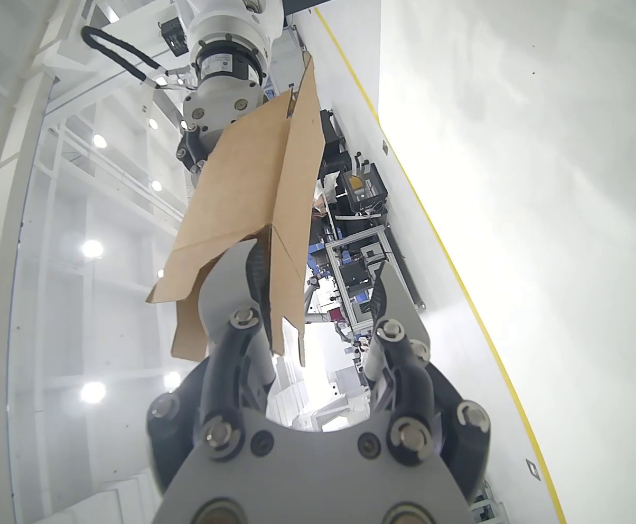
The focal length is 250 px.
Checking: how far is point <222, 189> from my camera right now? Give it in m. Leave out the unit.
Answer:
0.17
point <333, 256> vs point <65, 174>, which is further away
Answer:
point <65, 174>
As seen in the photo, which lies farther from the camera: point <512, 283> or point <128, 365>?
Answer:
point <128, 365>
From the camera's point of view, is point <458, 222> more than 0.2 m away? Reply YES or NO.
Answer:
YES
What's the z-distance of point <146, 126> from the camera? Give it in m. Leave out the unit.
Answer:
6.37
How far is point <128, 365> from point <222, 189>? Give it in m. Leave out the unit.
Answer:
6.58
